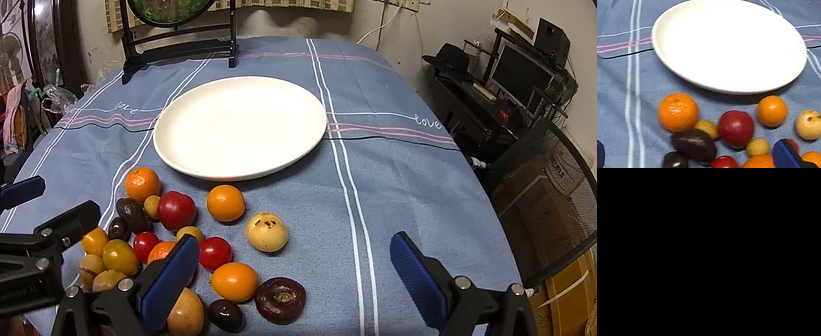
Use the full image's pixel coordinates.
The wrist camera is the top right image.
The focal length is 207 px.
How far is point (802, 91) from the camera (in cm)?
27.2
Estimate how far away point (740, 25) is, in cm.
38.3
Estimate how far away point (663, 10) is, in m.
0.438
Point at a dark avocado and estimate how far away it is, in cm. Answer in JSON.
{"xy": [693, 144], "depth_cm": 18.7}
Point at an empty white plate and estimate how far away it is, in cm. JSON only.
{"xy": [728, 43], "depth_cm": 34.7}
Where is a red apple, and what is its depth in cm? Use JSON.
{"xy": [736, 129], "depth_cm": 20.4}
